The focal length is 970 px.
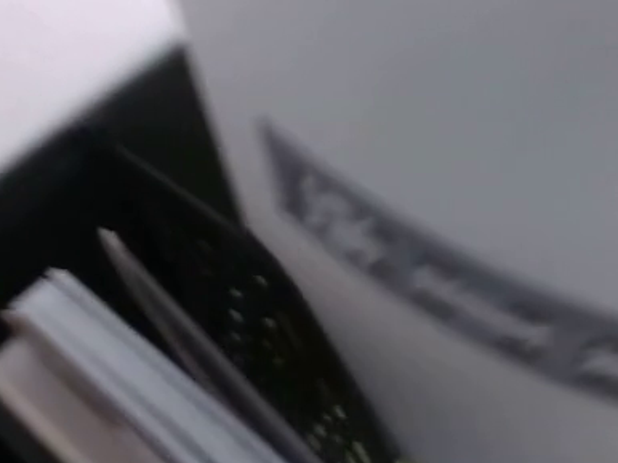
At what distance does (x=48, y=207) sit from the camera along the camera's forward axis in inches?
13.60

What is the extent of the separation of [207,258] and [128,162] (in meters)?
0.043

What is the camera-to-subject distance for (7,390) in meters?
0.245

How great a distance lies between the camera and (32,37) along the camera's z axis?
12.69 inches

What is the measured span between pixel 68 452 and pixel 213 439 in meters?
0.038

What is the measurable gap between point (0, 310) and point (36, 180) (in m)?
0.046

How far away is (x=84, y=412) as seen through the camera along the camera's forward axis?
0.275 meters

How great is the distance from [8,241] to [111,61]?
71 mm

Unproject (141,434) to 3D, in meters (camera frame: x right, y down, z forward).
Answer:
(-0.043, 0.053, 0.260)

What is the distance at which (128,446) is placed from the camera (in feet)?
0.863

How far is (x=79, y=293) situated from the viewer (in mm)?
292

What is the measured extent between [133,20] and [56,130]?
47 mm

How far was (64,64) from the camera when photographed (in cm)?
33.5

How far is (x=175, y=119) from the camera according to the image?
0.368 meters

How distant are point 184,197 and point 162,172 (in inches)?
1.90

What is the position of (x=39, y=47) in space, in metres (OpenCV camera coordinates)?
(-0.088, -0.060, 0.325)

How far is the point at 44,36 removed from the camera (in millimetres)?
325

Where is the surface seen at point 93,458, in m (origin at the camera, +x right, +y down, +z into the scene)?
(-0.055, 0.059, 0.260)
